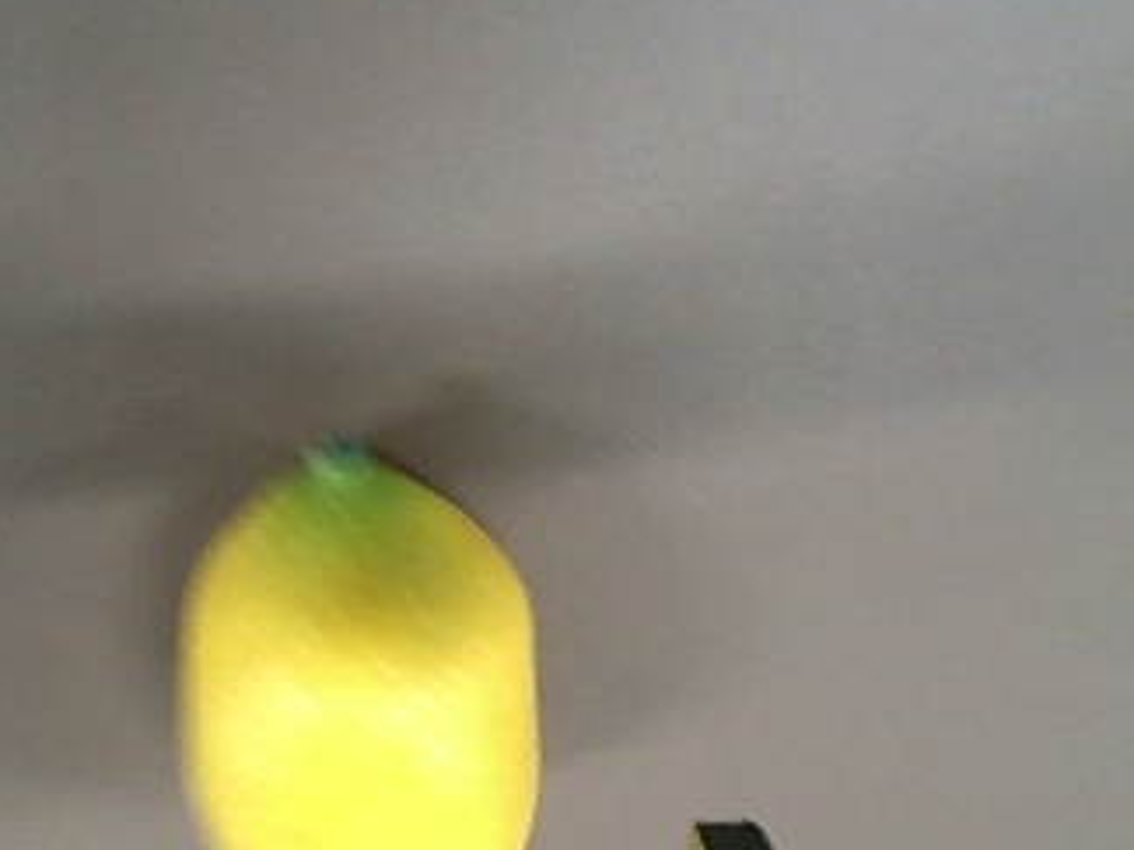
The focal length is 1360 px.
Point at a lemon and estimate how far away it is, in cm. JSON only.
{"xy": [358, 624], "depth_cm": 20.8}
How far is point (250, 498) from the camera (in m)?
0.259
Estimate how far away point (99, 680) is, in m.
0.281
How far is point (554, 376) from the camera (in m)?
0.245
